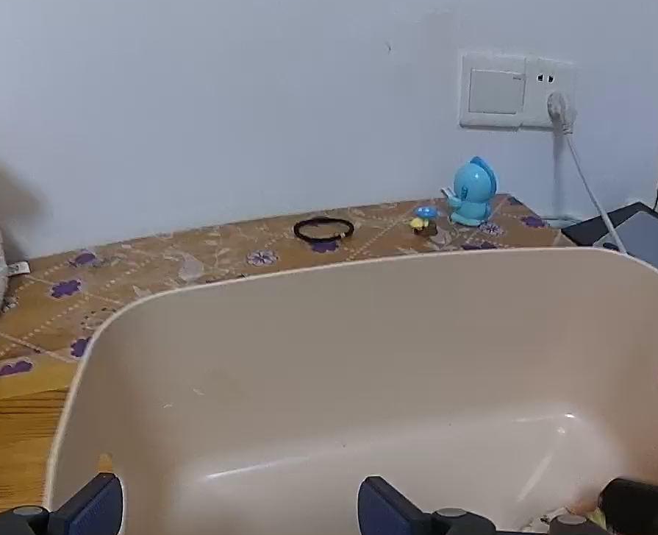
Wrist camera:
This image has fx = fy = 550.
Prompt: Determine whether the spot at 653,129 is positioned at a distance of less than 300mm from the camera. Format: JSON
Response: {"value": false}

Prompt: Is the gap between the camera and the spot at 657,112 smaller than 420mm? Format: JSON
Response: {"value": false}

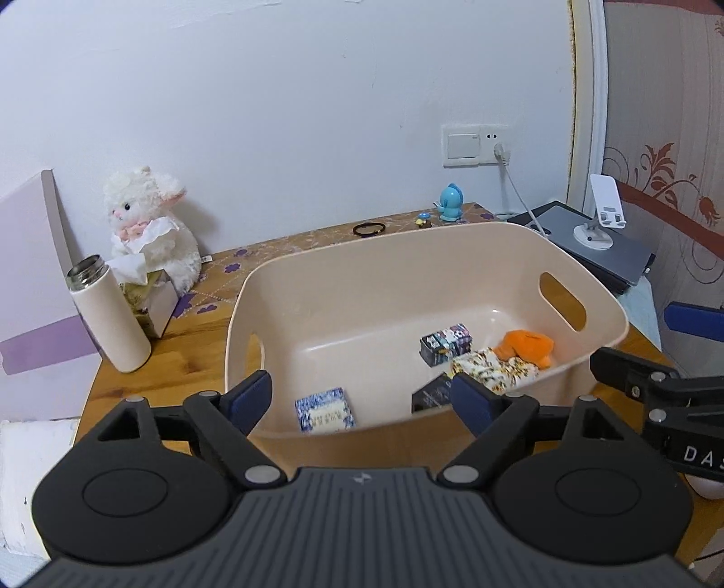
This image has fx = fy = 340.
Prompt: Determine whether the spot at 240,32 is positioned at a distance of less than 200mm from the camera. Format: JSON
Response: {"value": false}

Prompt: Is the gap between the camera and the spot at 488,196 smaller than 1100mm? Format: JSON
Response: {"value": true}

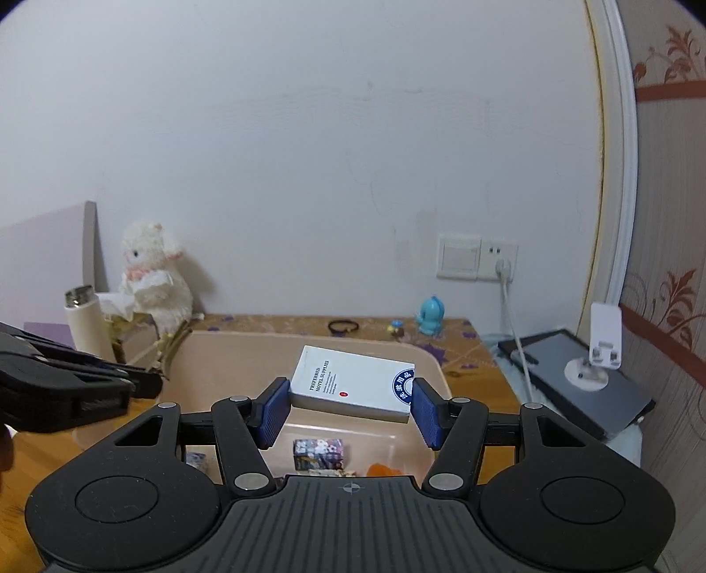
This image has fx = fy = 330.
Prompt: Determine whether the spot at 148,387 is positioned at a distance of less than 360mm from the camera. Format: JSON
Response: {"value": true}

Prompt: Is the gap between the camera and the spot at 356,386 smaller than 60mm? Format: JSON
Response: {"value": false}

